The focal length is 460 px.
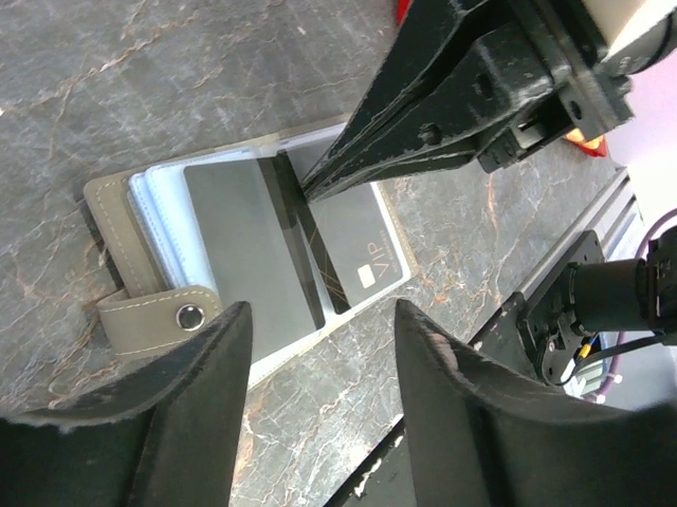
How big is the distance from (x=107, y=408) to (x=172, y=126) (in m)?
0.156

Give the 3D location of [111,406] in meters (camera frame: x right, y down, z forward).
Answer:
(-0.035, 0.023, 0.069)

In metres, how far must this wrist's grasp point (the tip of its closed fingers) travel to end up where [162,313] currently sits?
0.061

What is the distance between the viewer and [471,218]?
34.6 centimetres

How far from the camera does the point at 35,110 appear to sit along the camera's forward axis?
0.529 feet

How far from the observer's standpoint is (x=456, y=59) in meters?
0.148

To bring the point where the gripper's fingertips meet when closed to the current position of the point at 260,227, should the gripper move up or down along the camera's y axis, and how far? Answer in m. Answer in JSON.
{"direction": "up", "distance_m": 0.031}

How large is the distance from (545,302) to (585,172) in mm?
220

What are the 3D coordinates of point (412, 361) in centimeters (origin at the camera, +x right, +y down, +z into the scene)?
(1.8, 2.6, 11.1)

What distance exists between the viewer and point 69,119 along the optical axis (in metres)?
0.168

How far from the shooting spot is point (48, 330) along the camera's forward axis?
0.506 feet

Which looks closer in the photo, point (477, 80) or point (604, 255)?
point (477, 80)

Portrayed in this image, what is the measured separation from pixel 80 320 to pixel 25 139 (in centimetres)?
6.7

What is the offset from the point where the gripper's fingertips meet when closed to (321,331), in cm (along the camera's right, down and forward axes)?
(-0.3, 1.9, 7.2)

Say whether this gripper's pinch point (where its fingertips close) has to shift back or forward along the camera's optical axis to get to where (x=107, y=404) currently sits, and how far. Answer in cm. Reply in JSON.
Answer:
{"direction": "back", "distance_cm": 7.9}

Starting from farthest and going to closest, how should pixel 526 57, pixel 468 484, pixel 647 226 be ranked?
pixel 647 226, pixel 526 57, pixel 468 484

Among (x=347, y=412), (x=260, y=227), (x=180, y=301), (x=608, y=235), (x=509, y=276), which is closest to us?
(x=180, y=301)

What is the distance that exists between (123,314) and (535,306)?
0.321 m

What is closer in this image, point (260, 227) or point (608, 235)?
point (260, 227)

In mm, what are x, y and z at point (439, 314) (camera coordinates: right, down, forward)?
(66, 40, 303)

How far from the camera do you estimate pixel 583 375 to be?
1.424ft

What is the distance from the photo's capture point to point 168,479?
0.066 m

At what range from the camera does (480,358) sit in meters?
0.096

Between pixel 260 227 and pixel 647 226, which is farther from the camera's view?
pixel 647 226

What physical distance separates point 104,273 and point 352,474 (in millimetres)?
158

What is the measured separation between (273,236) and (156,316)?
2.56 inches

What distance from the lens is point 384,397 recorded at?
25.7cm
